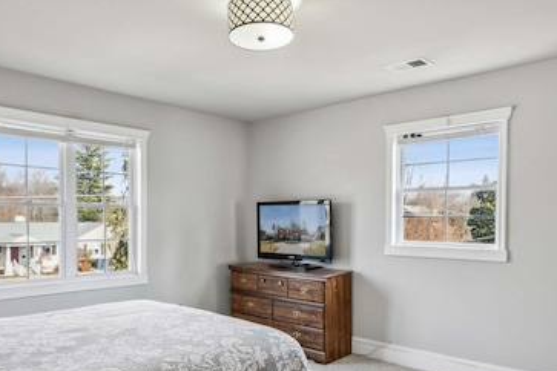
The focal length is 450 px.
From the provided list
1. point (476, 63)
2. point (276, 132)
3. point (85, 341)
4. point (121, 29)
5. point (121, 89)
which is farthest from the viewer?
point (276, 132)

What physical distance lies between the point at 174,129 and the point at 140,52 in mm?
1514

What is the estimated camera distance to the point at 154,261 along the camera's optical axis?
446cm

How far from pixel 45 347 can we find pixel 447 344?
312 centimetres

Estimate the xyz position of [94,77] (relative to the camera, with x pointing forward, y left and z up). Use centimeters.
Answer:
(384, 152, 88)

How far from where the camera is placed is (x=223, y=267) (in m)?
5.12

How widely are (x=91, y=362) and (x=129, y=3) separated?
1883 millimetres

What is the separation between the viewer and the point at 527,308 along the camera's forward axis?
3378 millimetres

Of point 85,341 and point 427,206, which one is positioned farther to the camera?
point 427,206

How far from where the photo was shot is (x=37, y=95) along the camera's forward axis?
379 centimetres

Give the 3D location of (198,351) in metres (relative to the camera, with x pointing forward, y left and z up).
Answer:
(1.91, 0.35, -0.73)

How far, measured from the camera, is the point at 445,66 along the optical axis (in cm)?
360

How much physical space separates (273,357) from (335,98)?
9.86ft

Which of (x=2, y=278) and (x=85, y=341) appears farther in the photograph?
(x=2, y=278)

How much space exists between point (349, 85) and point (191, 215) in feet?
6.91

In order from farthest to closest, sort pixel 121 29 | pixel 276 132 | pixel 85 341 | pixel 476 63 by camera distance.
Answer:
pixel 276 132 > pixel 476 63 > pixel 121 29 > pixel 85 341

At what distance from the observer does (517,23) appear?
9.23 ft

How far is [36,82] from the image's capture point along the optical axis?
3.79m

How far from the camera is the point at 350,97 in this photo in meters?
4.47

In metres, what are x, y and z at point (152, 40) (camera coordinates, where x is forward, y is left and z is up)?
(3.07, 0.83, 0.94)

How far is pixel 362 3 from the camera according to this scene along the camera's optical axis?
257 centimetres

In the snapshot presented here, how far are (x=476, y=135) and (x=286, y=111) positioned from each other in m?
1.99
